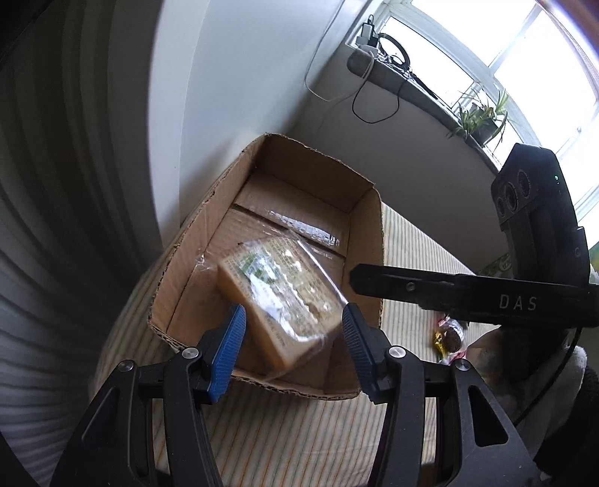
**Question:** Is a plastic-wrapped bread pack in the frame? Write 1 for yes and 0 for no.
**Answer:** 1

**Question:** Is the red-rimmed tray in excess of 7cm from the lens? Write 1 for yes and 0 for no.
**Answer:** can't see any red-rimmed tray

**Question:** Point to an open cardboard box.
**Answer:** (366, 210)

